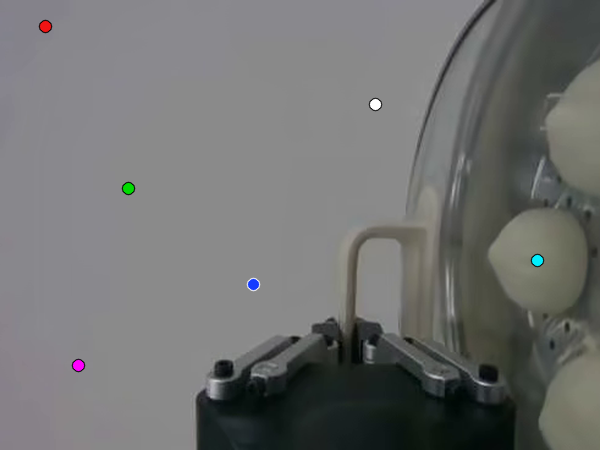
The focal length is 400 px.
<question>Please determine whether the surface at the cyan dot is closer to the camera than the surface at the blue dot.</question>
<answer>yes</answer>
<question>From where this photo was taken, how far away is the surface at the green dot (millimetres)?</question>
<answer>506 mm</answer>
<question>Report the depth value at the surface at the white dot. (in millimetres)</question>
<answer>467 mm</answer>
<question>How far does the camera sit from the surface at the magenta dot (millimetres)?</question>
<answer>528 mm</answer>
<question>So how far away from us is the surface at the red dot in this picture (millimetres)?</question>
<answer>505 mm</answer>
